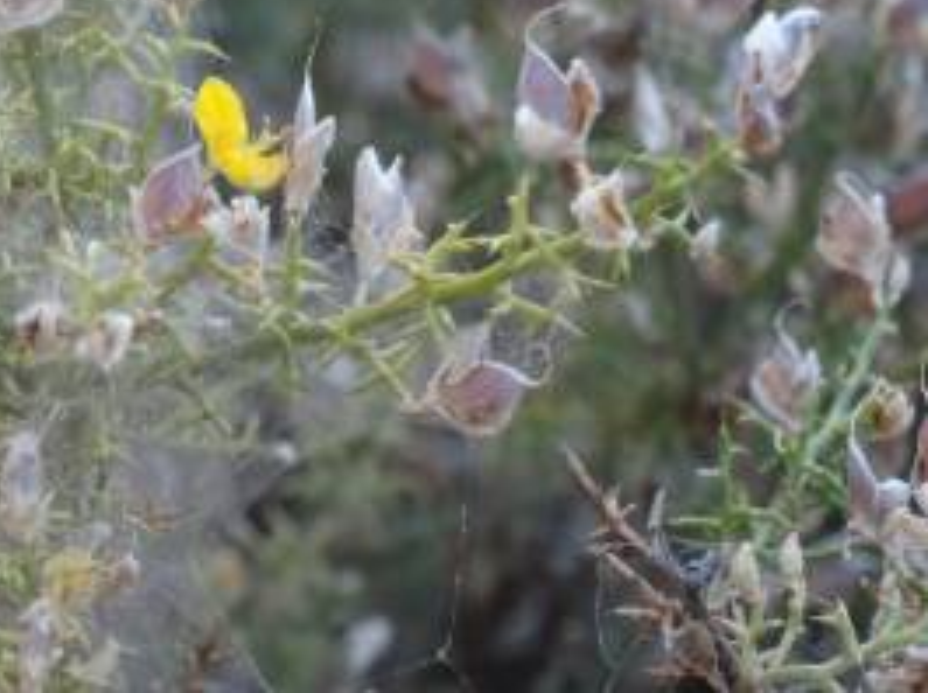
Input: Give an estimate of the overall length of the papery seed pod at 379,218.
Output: 0.5 inches
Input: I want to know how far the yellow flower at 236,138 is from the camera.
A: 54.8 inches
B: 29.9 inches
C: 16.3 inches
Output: C
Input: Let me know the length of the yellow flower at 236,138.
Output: 0.5 inches
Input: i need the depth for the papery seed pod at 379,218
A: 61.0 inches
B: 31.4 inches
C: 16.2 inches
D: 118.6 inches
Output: C
